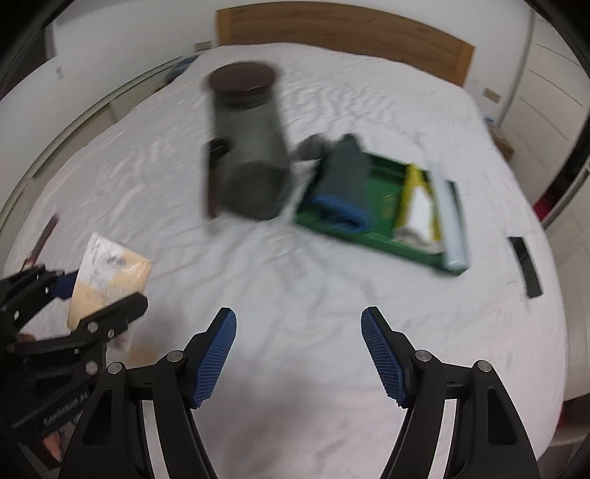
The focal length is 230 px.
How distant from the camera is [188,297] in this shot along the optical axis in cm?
28.0

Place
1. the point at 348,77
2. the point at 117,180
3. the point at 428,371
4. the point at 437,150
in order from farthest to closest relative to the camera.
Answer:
the point at 348,77
the point at 437,150
the point at 117,180
the point at 428,371

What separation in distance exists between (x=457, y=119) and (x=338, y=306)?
1.029 m

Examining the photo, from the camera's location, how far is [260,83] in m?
0.201

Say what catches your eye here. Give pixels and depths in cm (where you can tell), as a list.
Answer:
- green tray (384, 236)
- tall grey canister (247, 147): 25.8 cm

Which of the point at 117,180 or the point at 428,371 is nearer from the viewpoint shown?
the point at 428,371

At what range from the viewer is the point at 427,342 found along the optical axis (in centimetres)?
26.7

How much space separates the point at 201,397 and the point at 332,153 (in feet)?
1.170

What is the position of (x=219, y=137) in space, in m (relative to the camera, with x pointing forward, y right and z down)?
(0.227, -0.090, -0.127)

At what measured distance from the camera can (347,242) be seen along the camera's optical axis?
34.8 cm

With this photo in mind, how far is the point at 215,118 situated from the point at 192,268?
20.2 centimetres

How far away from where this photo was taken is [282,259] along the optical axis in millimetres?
323

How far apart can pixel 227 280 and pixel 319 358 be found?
0.156m

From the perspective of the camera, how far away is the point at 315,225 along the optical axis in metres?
0.349

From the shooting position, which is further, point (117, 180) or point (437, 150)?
point (437, 150)

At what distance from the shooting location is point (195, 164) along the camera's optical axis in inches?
16.96

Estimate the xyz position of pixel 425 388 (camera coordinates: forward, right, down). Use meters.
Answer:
(0.056, 0.040, 0.044)

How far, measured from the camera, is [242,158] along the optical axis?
264 millimetres
